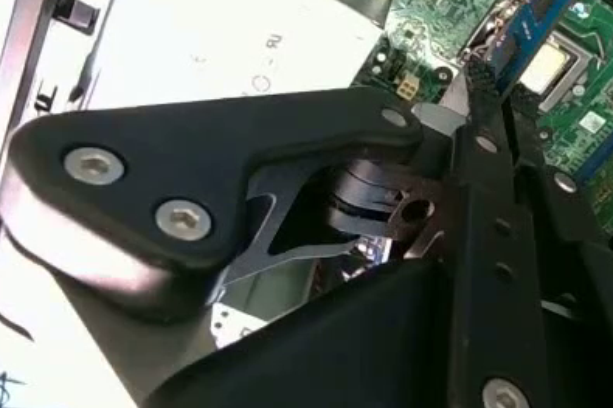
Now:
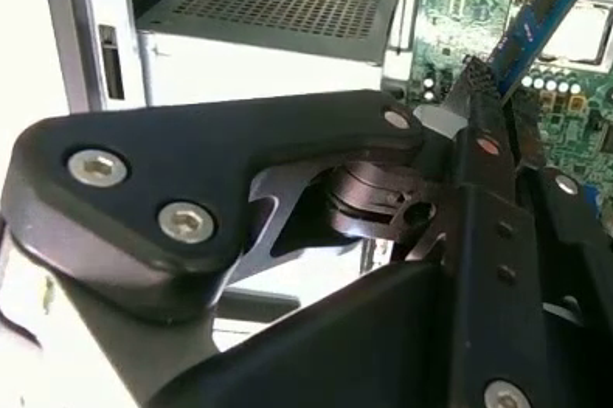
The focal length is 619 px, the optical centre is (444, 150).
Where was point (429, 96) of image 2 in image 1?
[377, 71]
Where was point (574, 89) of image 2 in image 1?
hidden
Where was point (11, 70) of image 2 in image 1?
out of view
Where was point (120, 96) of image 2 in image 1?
out of view
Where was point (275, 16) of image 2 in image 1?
out of view
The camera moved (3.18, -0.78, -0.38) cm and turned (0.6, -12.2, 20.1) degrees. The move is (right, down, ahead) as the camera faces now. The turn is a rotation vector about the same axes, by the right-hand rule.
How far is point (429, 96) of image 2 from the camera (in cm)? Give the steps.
In image 1: (377, 71)
Lens distortion: small
Corrected for the turn = (377, 71) rotated by (-0.6, 12.2, -20.1) degrees = (485, 83)
Shift in x = 485 − 429 = 56 px
Pixels from centre = 485 − 444 = 41 px
Depth = (focal length × move right − pixels from centre × move ahead) ÷ shift = (619 × 3.18 − 41 × (-0.38)) ÷ 56 = (1968.42 − (-15.58)) ÷ 56 = 1984 ÷ 56 = 35.4 cm
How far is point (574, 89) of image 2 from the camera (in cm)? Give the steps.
In image 1: hidden, so can't triangulate
Estimated depth ≈ 35.8 cm
